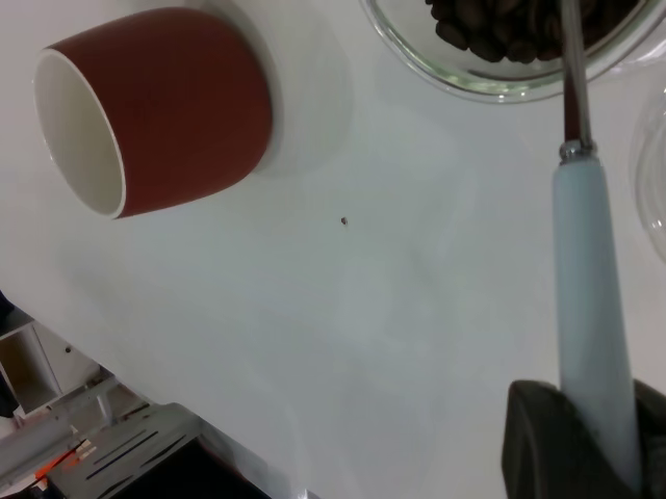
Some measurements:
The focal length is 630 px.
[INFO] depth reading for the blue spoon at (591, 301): 11.1 cm
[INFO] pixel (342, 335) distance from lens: 36.7 cm
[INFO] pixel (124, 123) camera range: 26.6 cm
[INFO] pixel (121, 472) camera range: 127.0 cm
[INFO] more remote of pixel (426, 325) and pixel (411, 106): pixel (426, 325)
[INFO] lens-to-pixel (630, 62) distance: 20.1 cm
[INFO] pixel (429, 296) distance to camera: 30.5 cm
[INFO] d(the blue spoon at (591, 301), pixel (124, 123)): 21.3 cm
